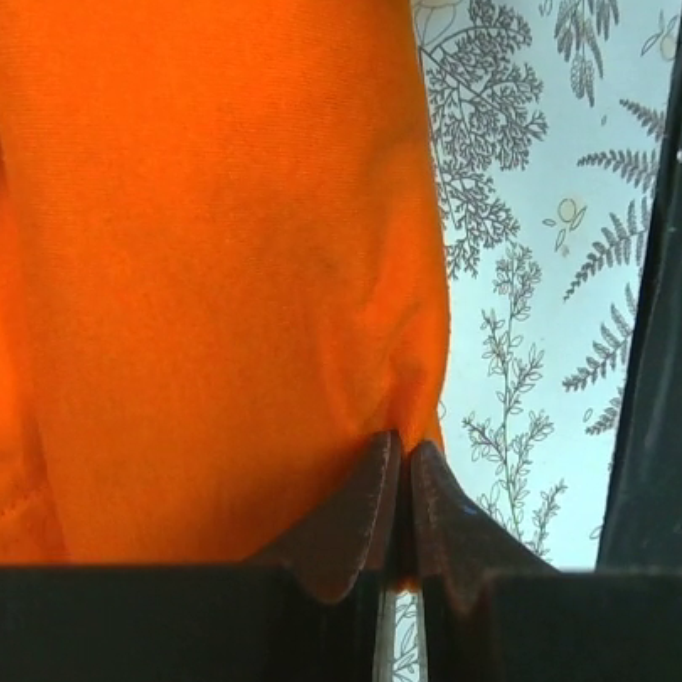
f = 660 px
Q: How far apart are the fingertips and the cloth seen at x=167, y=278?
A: 2.5 inches
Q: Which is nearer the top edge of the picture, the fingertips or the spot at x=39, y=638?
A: the fingertips
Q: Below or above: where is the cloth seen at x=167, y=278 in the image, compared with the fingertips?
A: above
